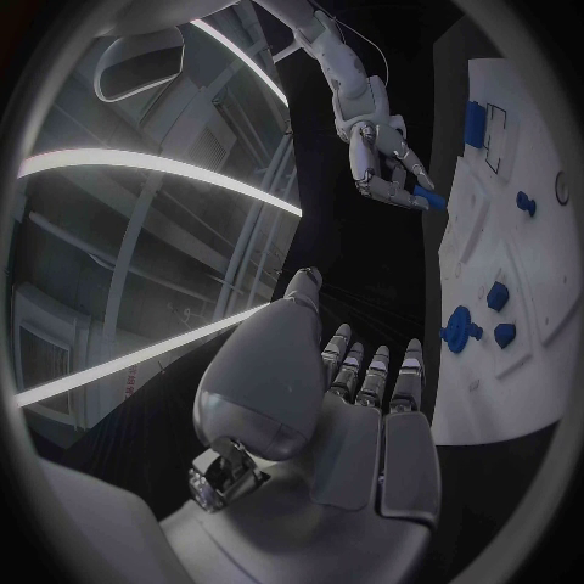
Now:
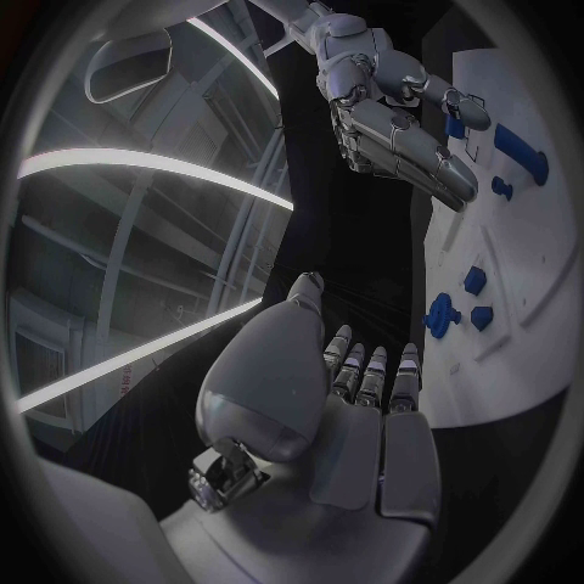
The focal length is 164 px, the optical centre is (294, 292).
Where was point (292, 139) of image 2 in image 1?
[300, 145]
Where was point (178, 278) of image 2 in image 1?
[185, 281]
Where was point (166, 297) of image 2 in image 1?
[173, 299]
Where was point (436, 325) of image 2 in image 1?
[454, 339]
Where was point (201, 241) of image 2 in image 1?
[209, 245]
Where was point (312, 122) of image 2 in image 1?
[321, 127]
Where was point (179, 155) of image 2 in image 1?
[188, 159]
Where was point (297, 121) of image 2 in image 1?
[306, 126]
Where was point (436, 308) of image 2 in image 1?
[454, 322]
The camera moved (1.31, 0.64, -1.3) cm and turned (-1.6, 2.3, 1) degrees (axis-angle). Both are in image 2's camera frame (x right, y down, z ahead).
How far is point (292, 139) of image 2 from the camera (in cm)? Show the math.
In image 1: (300, 145)
Lens distortion: too large to triangulate
Depth: about 133.6 cm
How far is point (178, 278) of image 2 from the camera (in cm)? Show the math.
In image 1: (185, 281)
Lens distortion: too large to triangulate
Depth: about 221.4 cm
